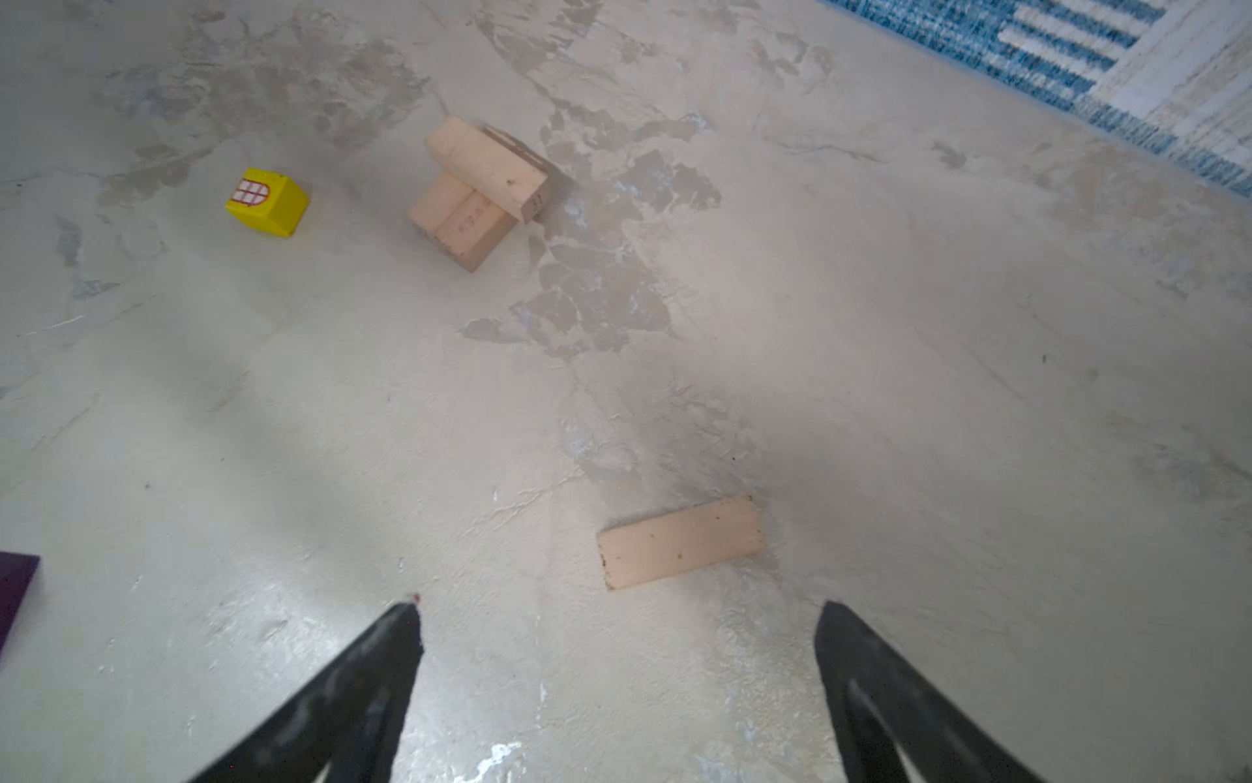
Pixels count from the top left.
Prompt: From where this photo was taken, how far away is the wood block tower located at (480, 190)?
Response: Approx. 10 in.

Prompt: Please, the length of the flat brick located at (681, 542)?
Response: Approx. 3 in.

Prompt: I'd like to know the distance between the wood block tower located at (480, 190) and the flat brick located at (681, 542).
Response: Approx. 8 in.

